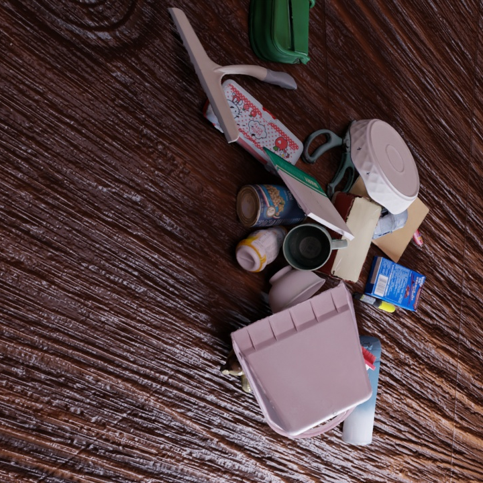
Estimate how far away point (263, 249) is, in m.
1.065
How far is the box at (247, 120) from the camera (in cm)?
107.4
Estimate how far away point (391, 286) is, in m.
1.345
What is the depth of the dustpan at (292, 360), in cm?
111.2
